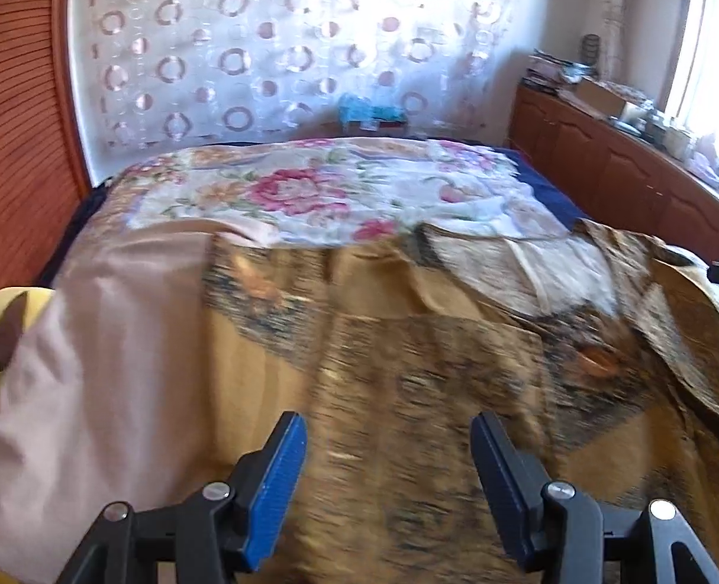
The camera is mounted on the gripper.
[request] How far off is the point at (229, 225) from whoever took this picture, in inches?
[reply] 9.0 in
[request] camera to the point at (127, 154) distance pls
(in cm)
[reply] 154.8 cm
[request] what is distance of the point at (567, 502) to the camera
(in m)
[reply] 0.059 m
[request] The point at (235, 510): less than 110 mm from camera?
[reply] yes
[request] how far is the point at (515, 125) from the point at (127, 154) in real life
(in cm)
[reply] 218.1 cm
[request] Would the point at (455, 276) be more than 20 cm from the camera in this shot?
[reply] yes
